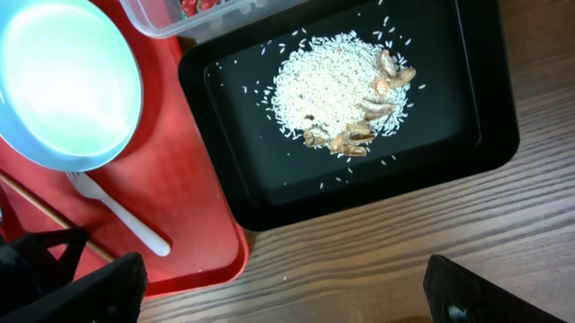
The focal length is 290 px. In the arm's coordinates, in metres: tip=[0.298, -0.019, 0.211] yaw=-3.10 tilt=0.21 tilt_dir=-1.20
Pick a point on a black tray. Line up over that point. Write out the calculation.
Black tray: at (485, 135)
Spot straight below the gripper: (300, 147)
Gap right in the picture ≈ 0.180 m
Gap up in the picture ≈ 0.018 m
Picture right, in the arm's axes = (cos(yaw), sin(yaw)) = (cos(-3.10), sin(-3.10)) = (-0.999, -0.042)
Picture up, in the arm's axes = (-sin(yaw), cos(yaw)) = (0.042, -0.999)
Move = gap right × picture right + gap up × picture up = 0.180 × (-0.999, -0.042) + 0.018 × (0.042, -0.999) = (-0.179, -0.026) m
New position = tip + move = (0.298, -0.019) + (-0.179, -0.026) = (0.119, -0.045) m
Distance to move = √((-0.179)² + (-0.026)²) = 0.181 m
Lined up to begin with (within 0.02 m)? 0.181 ≥ 0.02, so no
